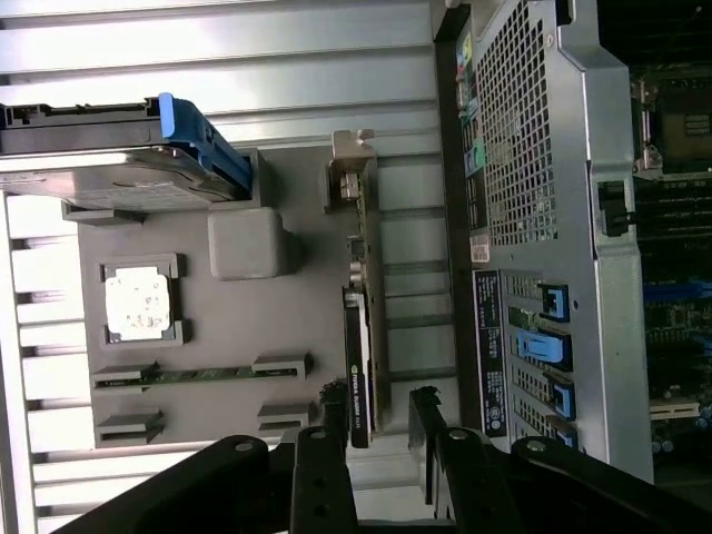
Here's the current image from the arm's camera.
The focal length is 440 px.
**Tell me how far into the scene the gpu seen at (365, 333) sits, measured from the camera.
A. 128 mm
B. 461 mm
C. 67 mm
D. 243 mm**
D

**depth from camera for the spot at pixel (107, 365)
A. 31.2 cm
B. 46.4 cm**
A

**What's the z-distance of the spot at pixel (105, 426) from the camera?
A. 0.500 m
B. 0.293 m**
B

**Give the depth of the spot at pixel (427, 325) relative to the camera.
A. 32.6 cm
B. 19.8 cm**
A

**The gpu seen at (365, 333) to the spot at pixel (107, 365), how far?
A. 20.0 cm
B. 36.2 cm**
A

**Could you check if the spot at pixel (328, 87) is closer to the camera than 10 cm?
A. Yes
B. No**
B

